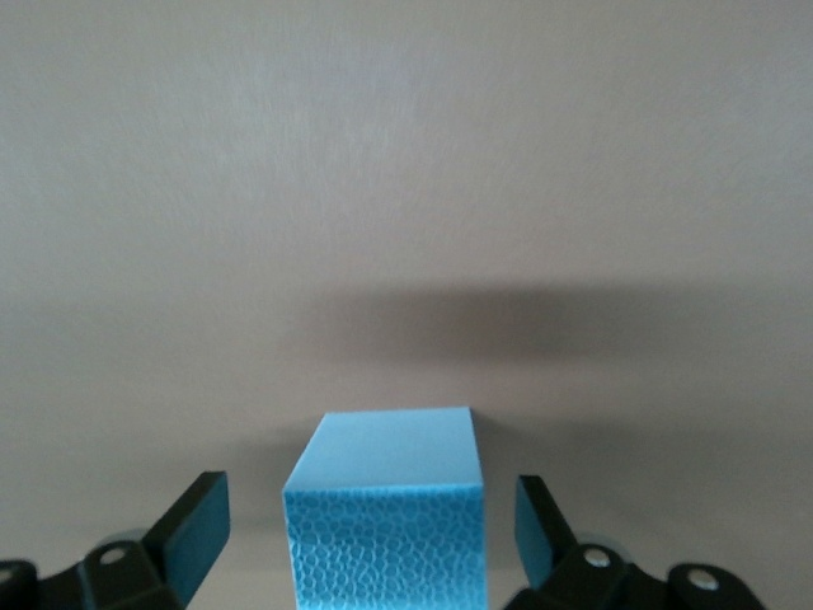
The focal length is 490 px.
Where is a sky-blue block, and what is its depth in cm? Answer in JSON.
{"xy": [382, 492], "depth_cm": 13.9}
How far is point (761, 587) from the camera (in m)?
0.207
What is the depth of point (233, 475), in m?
0.209
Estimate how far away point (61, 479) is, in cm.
21.3
